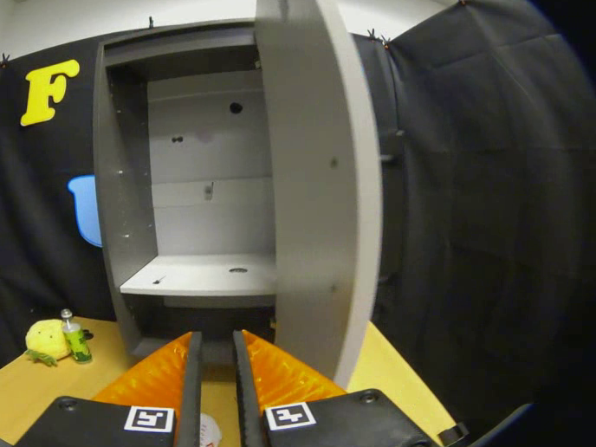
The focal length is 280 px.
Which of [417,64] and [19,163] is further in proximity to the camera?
[417,64]

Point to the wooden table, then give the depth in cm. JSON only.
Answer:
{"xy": [35, 398], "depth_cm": 30.1}

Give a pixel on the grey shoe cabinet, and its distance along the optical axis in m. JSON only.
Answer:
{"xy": [126, 177], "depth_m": 0.519}

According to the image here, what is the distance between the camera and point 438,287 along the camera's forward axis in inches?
37.50

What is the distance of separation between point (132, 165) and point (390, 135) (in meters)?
0.93

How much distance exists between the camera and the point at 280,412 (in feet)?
0.23

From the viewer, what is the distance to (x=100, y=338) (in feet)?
2.12

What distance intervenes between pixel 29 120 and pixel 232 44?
799mm

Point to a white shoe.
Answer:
[210, 441]

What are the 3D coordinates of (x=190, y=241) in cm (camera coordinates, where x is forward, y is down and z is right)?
(73.6, 5.8, -29.3)

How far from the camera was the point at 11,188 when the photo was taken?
578mm

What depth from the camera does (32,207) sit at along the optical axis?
0.63 m

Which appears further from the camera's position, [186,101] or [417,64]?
[417,64]

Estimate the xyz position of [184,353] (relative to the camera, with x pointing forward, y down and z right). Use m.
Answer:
(0.112, 0.071, -0.048)

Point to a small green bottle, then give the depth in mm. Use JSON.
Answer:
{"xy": [75, 337], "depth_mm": 486}

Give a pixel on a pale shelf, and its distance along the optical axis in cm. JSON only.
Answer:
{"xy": [208, 275], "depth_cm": 56.8}

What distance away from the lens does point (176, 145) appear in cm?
67.8

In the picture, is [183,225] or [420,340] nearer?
[183,225]

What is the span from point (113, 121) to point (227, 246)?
18.49 inches

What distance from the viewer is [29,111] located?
57.4 centimetres

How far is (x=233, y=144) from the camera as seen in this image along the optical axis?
70.3cm

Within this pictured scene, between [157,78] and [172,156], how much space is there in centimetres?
26.4
